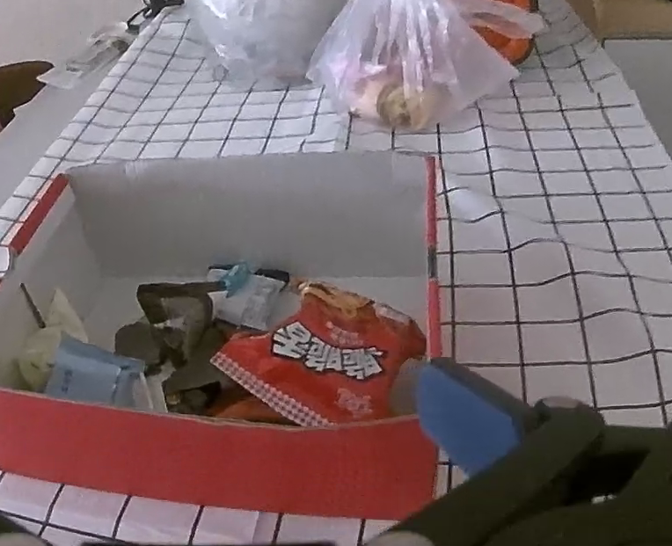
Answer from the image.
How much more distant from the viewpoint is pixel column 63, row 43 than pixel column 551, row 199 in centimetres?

58.3cm

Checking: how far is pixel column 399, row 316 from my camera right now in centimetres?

39.4cm

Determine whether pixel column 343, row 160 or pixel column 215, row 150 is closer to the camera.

Pixel column 343, row 160

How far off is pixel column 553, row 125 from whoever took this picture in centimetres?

63.5cm

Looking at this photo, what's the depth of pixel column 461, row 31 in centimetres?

57.8cm

